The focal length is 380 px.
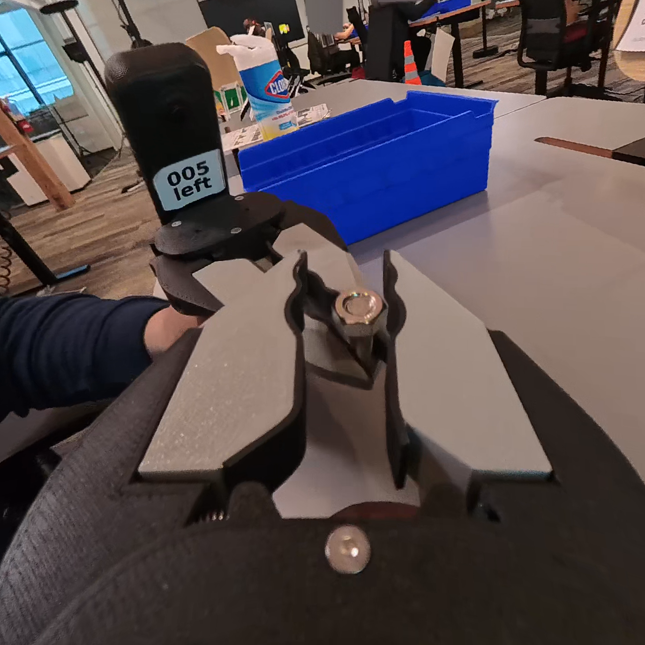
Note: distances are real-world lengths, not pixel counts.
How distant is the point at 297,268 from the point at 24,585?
8.8cm

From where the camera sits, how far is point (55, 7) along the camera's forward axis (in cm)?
381.6

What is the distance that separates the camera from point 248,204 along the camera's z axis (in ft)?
0.735

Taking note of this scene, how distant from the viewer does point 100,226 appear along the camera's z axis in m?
3.747

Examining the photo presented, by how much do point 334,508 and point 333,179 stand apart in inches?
11.74

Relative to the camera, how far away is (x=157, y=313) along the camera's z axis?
31.7cm

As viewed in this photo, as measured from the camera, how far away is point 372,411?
0.855 ft

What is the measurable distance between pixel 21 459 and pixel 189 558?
0.514 meters

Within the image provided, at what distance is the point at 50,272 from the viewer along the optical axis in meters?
2.820

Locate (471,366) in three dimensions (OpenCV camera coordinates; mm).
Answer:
(33, 9, 83)

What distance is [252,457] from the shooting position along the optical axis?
2.73 inches

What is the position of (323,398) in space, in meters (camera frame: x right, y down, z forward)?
(0.002, 0.054, 0.282)

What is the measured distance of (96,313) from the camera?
13.17 inches

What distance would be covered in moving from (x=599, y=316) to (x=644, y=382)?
0.196 feet

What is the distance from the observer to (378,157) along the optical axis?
14.85 inches

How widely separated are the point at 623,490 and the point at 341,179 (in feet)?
1.210

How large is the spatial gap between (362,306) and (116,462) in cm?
8.3

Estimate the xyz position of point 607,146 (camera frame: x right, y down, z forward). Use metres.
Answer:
(0.369, -0.229, 0.447)
